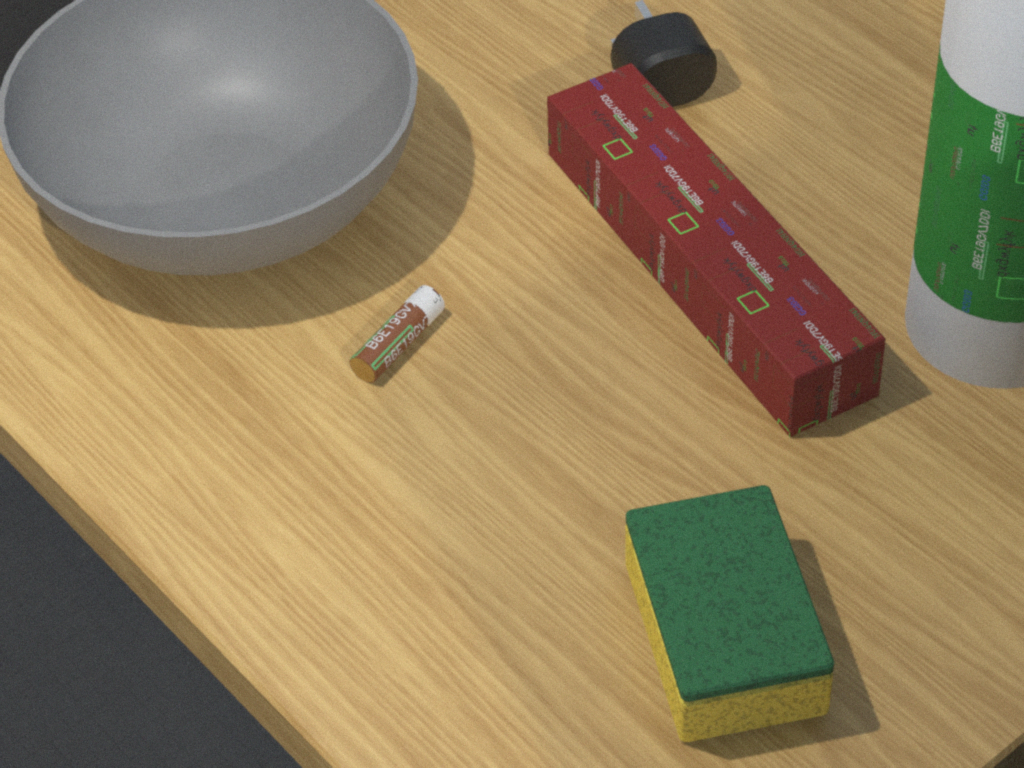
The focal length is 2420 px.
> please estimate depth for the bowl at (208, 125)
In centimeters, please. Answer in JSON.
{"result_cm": 112.7}
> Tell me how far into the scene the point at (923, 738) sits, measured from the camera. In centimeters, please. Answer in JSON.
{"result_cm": 89.6}
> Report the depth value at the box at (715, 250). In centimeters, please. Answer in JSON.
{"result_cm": 101.8}
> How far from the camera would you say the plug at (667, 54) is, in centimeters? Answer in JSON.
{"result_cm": 110.6}
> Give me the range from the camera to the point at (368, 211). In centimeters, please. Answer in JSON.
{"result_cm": 109.3}
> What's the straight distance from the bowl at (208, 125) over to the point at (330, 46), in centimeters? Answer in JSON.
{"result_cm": 6.8}
